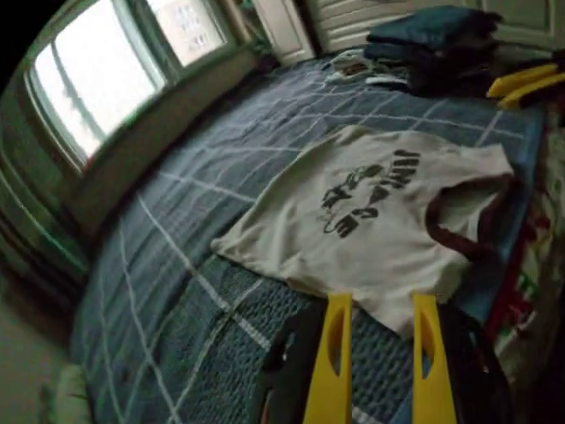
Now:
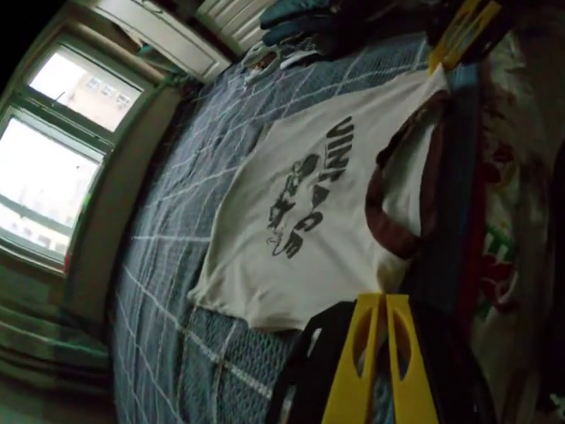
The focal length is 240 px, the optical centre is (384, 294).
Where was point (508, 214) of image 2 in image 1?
[538, 267]
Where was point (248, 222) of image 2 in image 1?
[300, 197]
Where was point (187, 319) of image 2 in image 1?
[200, 263]
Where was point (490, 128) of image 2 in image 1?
[536, 200]
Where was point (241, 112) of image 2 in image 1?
[315, 105]
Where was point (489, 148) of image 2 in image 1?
[533, 215]
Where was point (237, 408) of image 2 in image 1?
[233, 360]
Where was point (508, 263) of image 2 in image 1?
[531, 302]
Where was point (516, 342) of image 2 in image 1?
[524, 364]
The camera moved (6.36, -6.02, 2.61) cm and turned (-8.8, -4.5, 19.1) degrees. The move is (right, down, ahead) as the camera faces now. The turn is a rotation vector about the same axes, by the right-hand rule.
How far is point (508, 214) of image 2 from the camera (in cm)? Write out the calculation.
Match in image 1: (538, 267)
Lens distortion: too large to triangulate
Estimated depth ≈ 22.0 cm
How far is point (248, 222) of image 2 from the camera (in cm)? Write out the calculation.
Match in image 1: (300, 197)
Lens distortion: too large to triangulate
Estimated depth ≈ 39.1 cm
